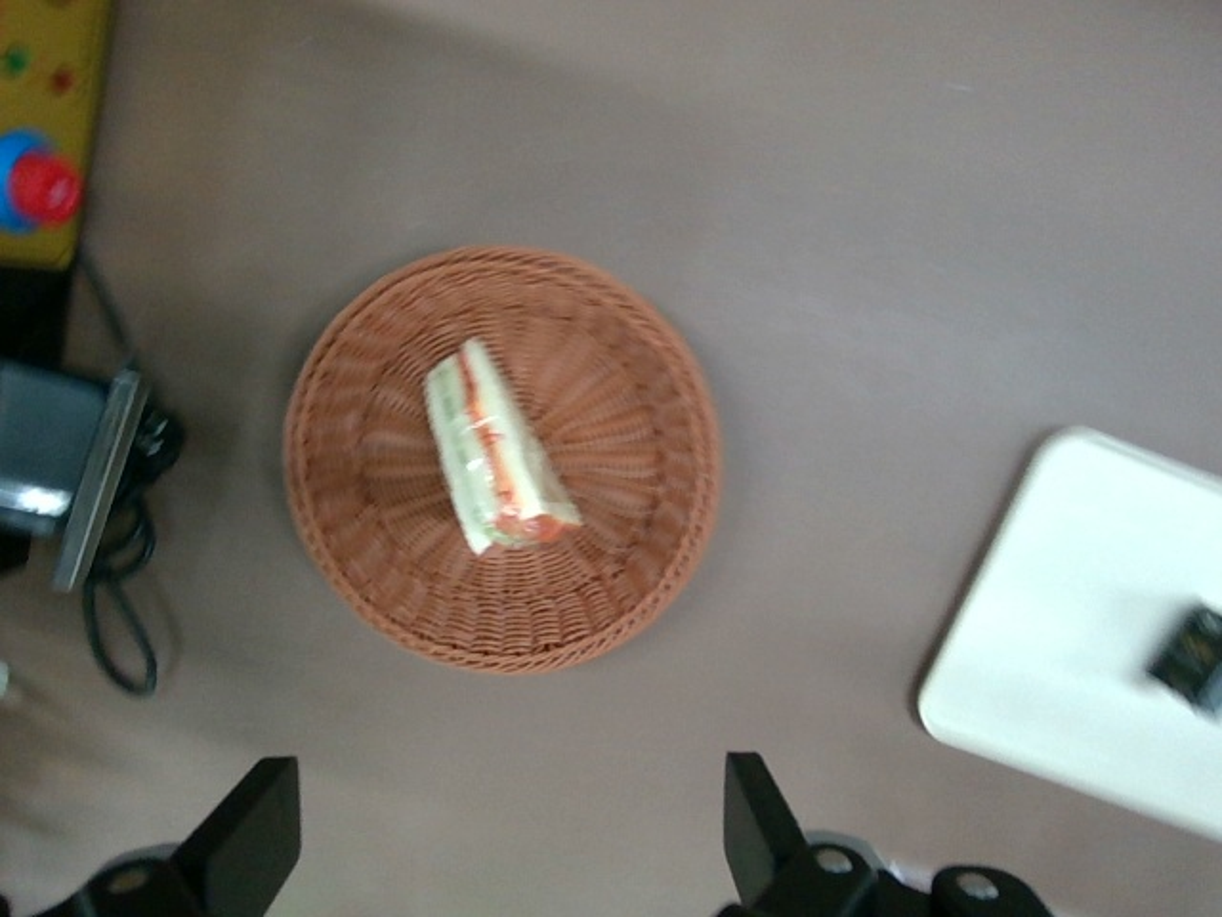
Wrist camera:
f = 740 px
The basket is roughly 29.0 centimetres across.
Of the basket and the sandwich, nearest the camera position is the sandwich.
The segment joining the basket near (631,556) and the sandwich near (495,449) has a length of 14.9 centimetres.
